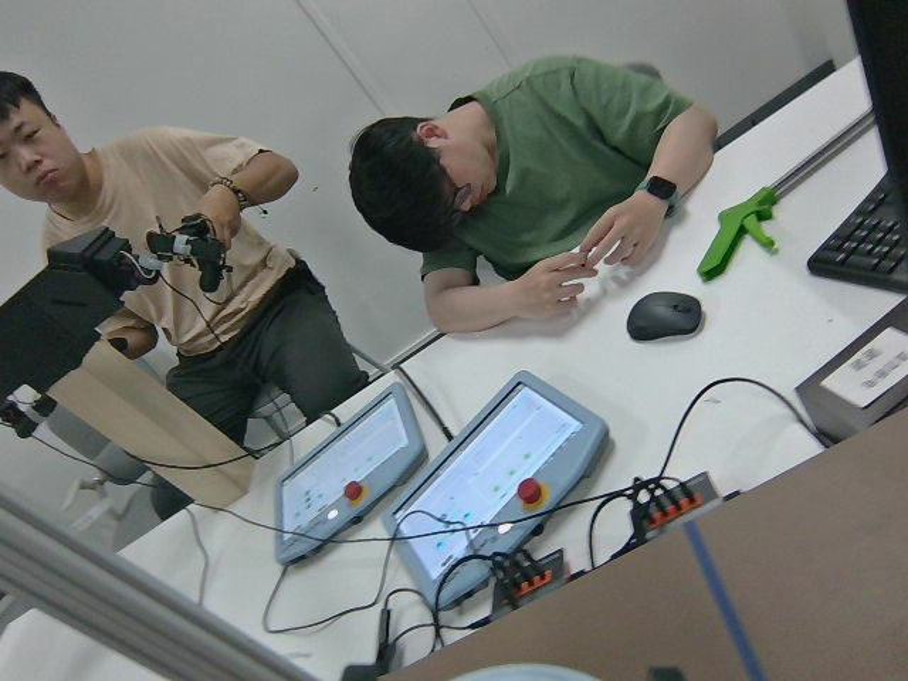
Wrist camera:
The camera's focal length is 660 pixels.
What 3D move in camera directions (left/right, up/down, forward/back) takes the green shirt at (582, 121) to the position of the mouse at (663, 312)? I need it in inches.
Answer: 1.9 to the right / 13.8 down / 11.8 back
Quick one: the mouse wider than 6 inches? Write 1 for yes and 0 for no.
Answer: 0
